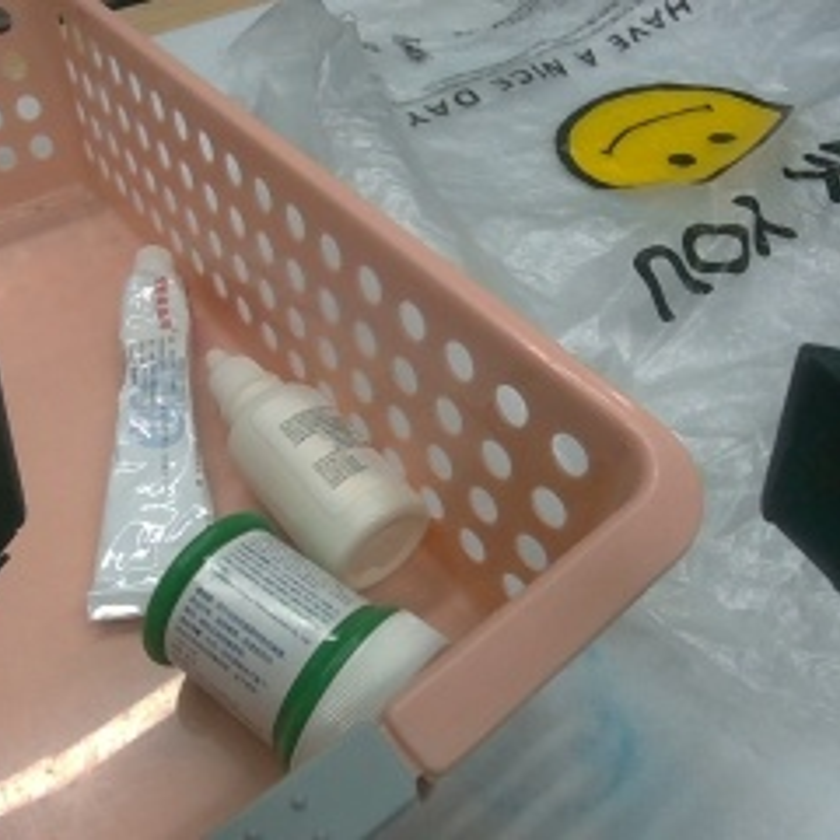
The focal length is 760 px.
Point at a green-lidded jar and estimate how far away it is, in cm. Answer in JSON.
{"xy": [306, 656], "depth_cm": 14.3}
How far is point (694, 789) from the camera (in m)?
0.16
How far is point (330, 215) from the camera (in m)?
0.17
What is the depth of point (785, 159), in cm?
33.1
